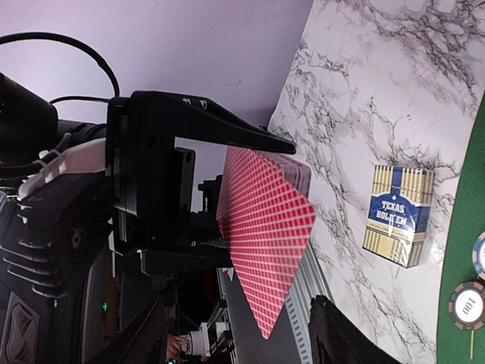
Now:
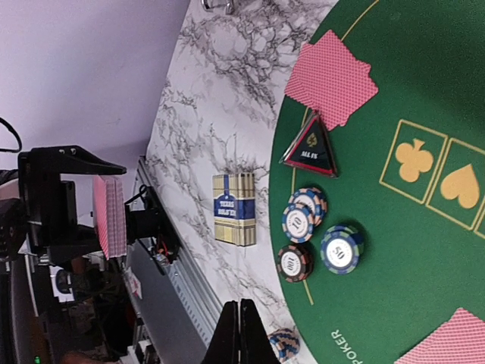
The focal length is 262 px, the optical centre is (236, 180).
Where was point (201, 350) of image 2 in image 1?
[293, 361]
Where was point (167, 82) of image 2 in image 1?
[302, 43]
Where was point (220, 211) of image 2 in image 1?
[379, 213]
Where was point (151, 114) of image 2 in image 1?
[278, 80]
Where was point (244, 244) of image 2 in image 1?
[407, 264]
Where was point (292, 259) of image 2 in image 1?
[473, 301]
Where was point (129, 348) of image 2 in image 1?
[203, 324]
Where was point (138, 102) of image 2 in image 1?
[264, 64]
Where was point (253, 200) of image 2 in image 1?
[428, 208]
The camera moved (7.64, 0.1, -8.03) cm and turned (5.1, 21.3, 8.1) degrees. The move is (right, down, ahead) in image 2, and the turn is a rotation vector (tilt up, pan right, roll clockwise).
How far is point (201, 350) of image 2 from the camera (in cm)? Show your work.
Same point in image 1: (293, 361)
Lens distortion: too large to triangulate
Depth ≈ 44.7 cm
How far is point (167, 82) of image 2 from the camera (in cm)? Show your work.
Same point in image 1: (302, 43)
Lens distortion: too large to triangulate
Depth ≈ 54.9 cm
